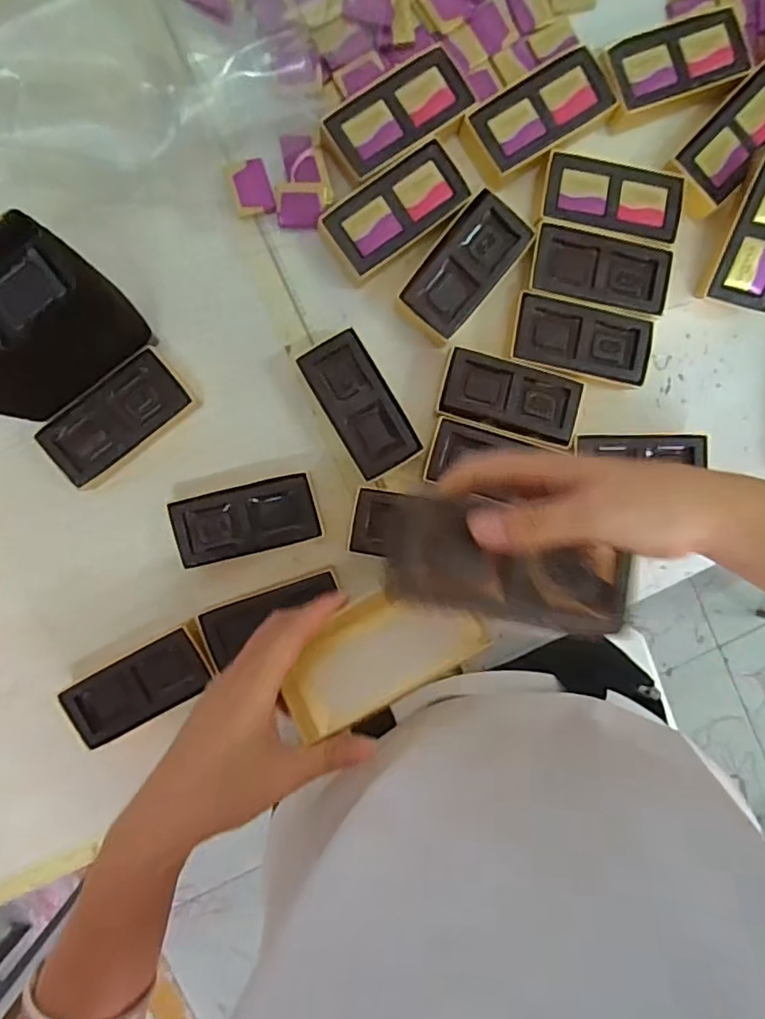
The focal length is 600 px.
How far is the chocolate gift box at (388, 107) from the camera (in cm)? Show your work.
Endpoints: (332, 156), (459, 72)
Physical span ≈ 12.1 cm
Apparent span = sqrt((459 - 332)^2 + (156 - 72)^2) = 152 px
Depth = focal length * physical span / apparent span = 600 * 12.1 / 152 = 47.8 cm
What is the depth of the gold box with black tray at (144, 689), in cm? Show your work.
Endpoints: (72, 724), (201, 654)
Physical span ≈ 12.1 cm
Apparent span = sqrt((201 - 72)^2 + (724 - 654)^2) = 147 px
Depth = focal length * physical span / apparent span = 600 * 12.1 / 147 = 49.4 cm
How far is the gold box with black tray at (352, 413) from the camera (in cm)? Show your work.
Endpoints: (323, 340), (398, 466)
Physical span ≈ 12.0 cm
Apparent span = sqrt((398 - 323)^2 + (466 - 340)^2) = 147 px
Depth = focal length * physical span / apparent span = 600 * 12.0 / 147 = 49.0 cm
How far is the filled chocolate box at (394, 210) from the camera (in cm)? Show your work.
Endpoints: (331, 247), (453, 162)
Physical span ≈ 12.0 cm
Apparent span = sqrt((453 - 331)^2 + (247 - 162)^2) = 149 px
Depth = focal length * physical span / apparent span = 600 * 12.0 / 149 = 48.3 cm
